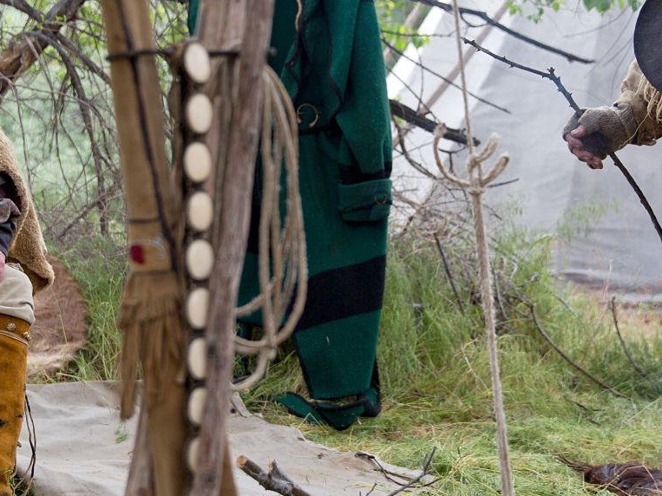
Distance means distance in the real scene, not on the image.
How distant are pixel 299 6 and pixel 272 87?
2683 mm

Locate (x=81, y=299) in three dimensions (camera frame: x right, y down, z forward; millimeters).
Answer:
(-1109, 230, 5015)

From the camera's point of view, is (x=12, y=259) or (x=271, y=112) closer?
(x=271, y=112)

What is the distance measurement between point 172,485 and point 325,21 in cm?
298

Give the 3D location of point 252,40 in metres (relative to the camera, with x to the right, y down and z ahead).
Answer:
(-0.10, -0.27, 1.50)

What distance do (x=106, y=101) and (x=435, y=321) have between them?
6.11 ft

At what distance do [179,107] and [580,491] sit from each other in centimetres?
252

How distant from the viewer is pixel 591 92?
8.01 m

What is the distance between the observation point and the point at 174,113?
4.91 ft

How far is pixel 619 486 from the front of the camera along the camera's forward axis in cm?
371

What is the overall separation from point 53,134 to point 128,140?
12.4 ft

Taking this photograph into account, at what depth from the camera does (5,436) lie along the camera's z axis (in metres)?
3.01

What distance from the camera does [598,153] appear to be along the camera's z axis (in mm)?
3074

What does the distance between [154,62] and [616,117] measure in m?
1.84

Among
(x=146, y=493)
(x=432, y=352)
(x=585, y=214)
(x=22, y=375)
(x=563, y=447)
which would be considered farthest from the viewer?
(x=585, y=214)

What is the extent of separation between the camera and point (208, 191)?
146 centimetres

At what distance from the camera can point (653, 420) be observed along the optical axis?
4.61 meters

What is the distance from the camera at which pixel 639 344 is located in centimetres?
543

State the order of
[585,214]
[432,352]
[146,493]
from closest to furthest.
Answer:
[146,493]
[432,352]
[585,214]

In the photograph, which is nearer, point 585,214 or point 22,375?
point 22,375

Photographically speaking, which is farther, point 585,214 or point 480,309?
point 585,214

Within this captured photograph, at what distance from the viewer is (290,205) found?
1.49 meters

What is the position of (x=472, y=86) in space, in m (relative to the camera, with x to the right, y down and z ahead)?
(1.04, -1.19, 8.45)
